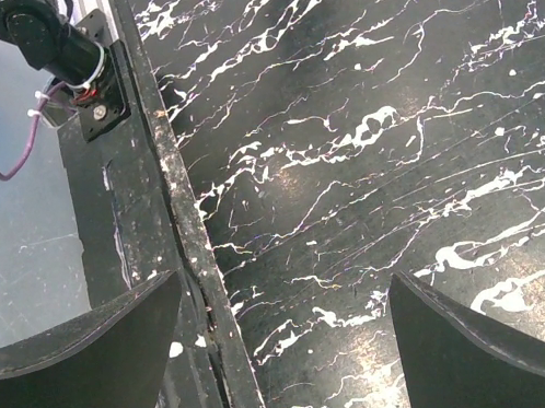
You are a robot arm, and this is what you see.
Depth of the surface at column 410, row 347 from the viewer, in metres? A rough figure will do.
I'd estimate 0.12 metres.

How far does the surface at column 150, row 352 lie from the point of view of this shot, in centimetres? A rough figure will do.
It's about 12 centimetres away.

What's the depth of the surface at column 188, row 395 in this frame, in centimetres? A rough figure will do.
That's 37 centimetres.

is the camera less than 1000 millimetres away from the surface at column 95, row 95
yes

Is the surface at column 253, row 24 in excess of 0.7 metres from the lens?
no

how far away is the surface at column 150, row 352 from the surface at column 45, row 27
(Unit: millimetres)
Estimated: 456 millimetres.

